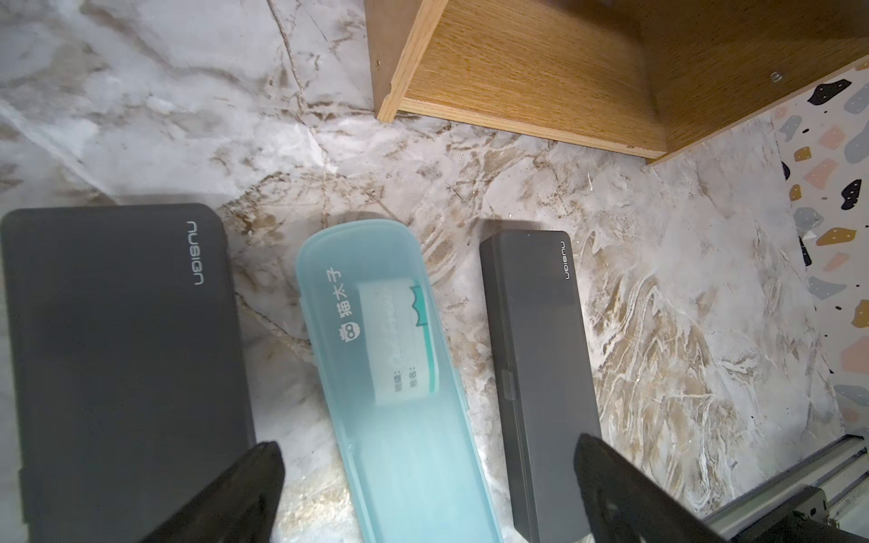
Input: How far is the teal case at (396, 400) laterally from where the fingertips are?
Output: left by 0.7 inches
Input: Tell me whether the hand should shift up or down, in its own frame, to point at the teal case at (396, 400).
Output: down
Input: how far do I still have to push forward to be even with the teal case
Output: about 2.4 inches
